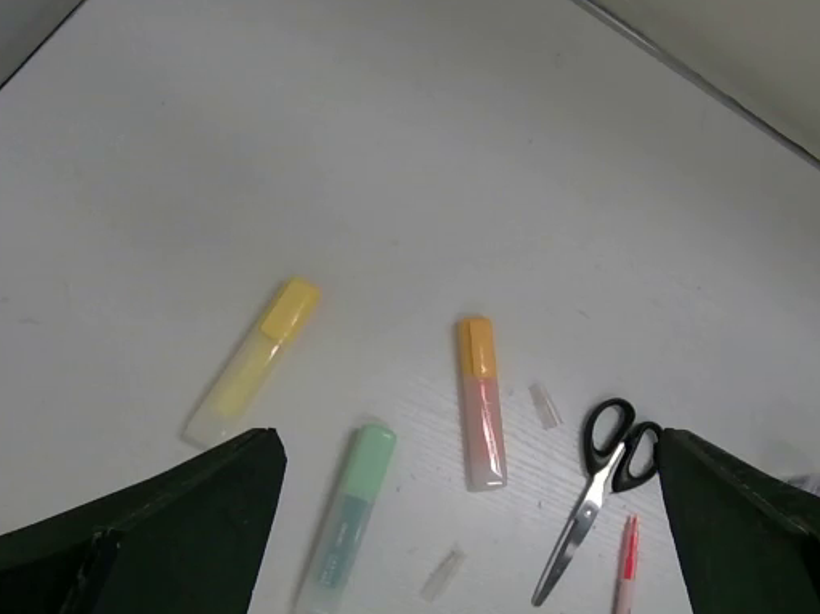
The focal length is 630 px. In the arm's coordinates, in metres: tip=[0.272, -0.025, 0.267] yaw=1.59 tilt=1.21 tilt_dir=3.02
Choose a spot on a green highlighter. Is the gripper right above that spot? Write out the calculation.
Green highlighter: pixel (347, 523)
Going straight down, the gripper lands at: (344, 516)
Offset right in the picture ≈ 0.002 m
Offset up in the picture ≈ -0.004 m
Picture right, in the arm's axes = (cos(yaw), sin(yaw)) = (cos(1.59), sin(1.59)) = (-0.019, 1.000)
Picture up, in the arm's axes = (-sin(yaw), cos(yaw)) = (-1.000, -0.019)
Move = offset right × picture right + offset up × picture up = 0.002 × (-0.019, 1.000) + (-0.004) × (-1.000, -0.019) = (0.004, 0.002) m
New position = tip + move = (0.272, -0.025) + (0.004, 0.002) = (0.276, -0.023) m
Length of the move = √(0.004² + 0.002²) = 0.004 m
Lined up (within 0.02 m)? 0.004 < 0.02, so yes
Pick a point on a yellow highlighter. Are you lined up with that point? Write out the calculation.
Yellow highlighter: pixel (252, 363)
Going straight down, the gripper lands at: (344, 516)
Offset right in the picture ≈ -0.059 m
Offset up in the picture ≈ 0.089 m
Picture right, in the arm's axes = (cos(yaw), sin(yaw)) = (cos(1.59), sin(1.59)) = (-0.019, 1.000)
Picture up, in the arm's axes = (-sin(yaw), cos(yaw)) = (-1.000, -0.019)
Move = offset right × picture right + offset up × picture up = -0.059 × (-0.019, 1.000) + 0.089 × (-1.000, -0.019) = (-0.088, -0.061) m
New position = tip + move = (0.272, -0.025) + (-0.088, -0.061) = (0.184, -0.086) m
Length of the move = √((-0.088)² + (-0.061)²) = 0.107 m
Lined up (within 0.02 m)? 0.107 ≥ 0.02, so no
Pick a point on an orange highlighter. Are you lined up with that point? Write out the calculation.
Orange highlighter: pixel (482, 399)
Going straight down, the gripper lands at: (344, 516)
Offset right in the picture ≈ 0.086 m
Offset up in the picture ≈ 0.077 m
Picture right, in the arm's axes = (cos(yaw), sin(yaw)) = (cos(1.59), sin(1.59)) = (-0.019, 1.000)
Picture up, in the arm's axes = (-sin(yaw), cos(yaw)) = (-1.000, -0.019)
Move = offset right × picture right + offset up × picture up = 0.086 × (-0.019, 1.000) + 0.077 × (-1.000, -0.019) = (-0.079, 0.085) m
New position = tip + move = (0.272, -0.025) + (-0.079, 0.085) = (0.193, 0.060) m
Length of the move = √((-0.079)² + 0.085²) = 0.116 m
Lined up (within 0.02 m)? 0.116 ≥ 0.02, so no
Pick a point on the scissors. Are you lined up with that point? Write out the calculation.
Scissors: pixel (600, 492)
Going straight down, the gripper lands at: (344, 516)
Offset right in the picture ≈ 0.176 m
Offset up in the picture ≈ 0.020 m
Picture right, in the arm's axes = (cos(yaw), sin(yaw)) = (cos(1.59), sin(1.59)) = (-0.019, 1.000)
Picture up, in the arm's axes = (-sin(yaw), cos(yaw)) = (-1.000, -0.019)
Move = offset right × picture right + offset up × picture up = 0.176 × (-0.019, 1.000) + 0.020 × (-1.000, -0.019) = (-0.023, 0.176) m
New position = tip + move = (0.272, -0.025) + (-0.023, 0.176) = (0.249, 0.151) m
Length of the move = √((-0.023)² + 0.176²) = 0.177 m
Lined up (within 0.02 m)? 0.177 ≥ 0.02, so no
